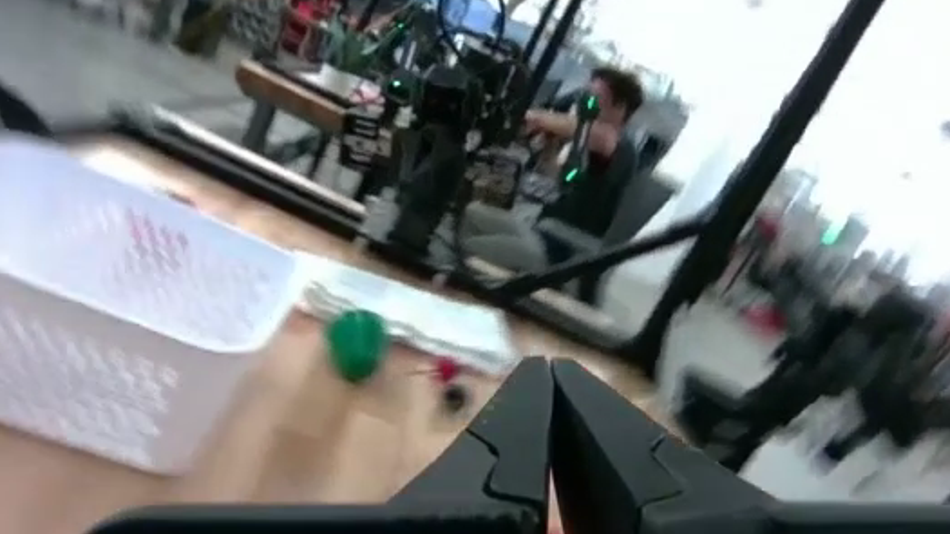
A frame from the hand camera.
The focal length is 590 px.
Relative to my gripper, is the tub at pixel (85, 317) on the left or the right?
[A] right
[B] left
[B] left
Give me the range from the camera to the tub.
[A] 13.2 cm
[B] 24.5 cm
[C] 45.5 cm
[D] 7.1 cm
[B] 24.5 cm
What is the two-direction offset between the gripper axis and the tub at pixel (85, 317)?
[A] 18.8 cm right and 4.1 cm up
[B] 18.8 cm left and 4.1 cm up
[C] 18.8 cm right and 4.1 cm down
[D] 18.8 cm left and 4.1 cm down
[D] 18.8 cm left and 4.1 cm down
